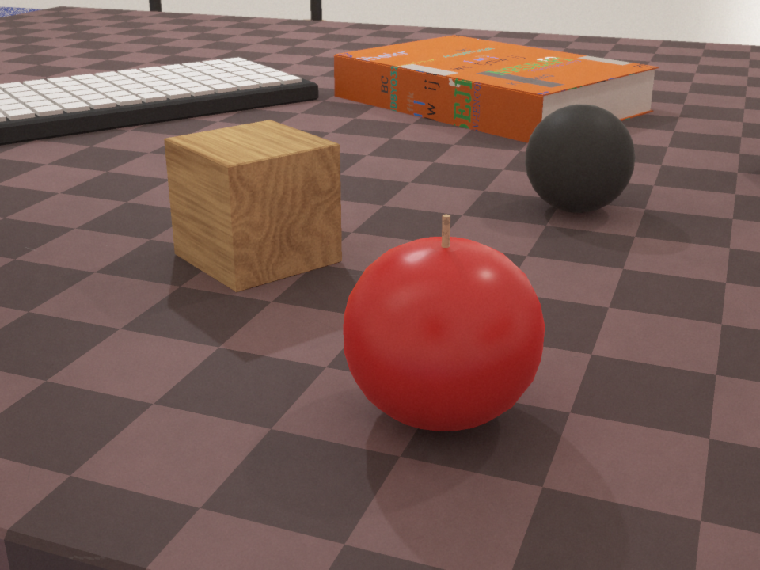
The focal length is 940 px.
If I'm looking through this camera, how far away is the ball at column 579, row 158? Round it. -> 0.47 meters
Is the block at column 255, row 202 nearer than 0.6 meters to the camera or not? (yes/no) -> yes
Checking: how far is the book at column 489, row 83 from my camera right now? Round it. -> 0.65 meters
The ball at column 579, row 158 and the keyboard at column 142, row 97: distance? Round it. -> 0.36 meters
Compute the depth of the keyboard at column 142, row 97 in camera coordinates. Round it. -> 0.69 meters
